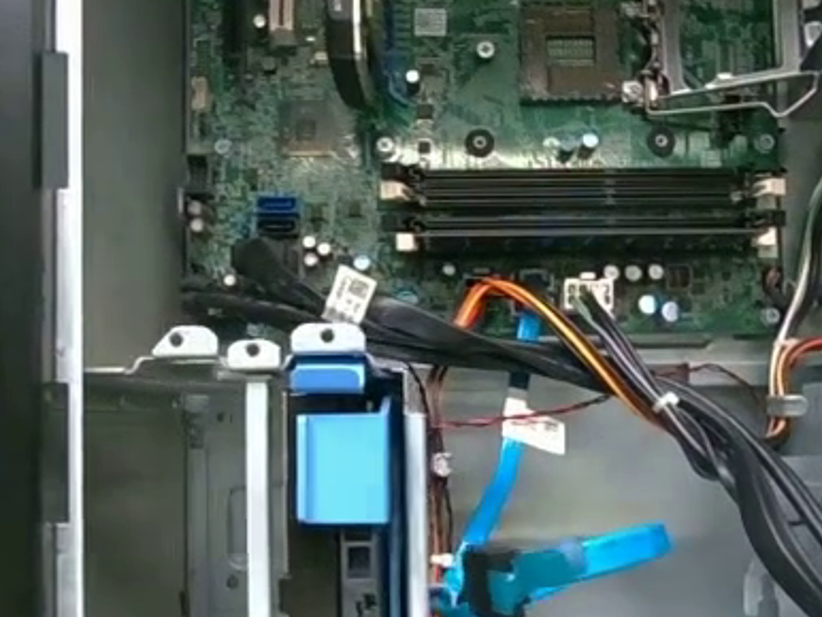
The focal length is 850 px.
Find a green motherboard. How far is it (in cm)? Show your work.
Pixel: (503, 149)
Edges: (190, 107), (759, 107)
Size in the image = 759 - 190 = 569 px
True size: about 22.7 cm
Depth = focal length * true size / size in the image = 850 * 22.7 / 569 = 33.9 cm
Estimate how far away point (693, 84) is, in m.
0.346
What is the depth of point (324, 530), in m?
0.206
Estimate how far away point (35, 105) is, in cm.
18.8
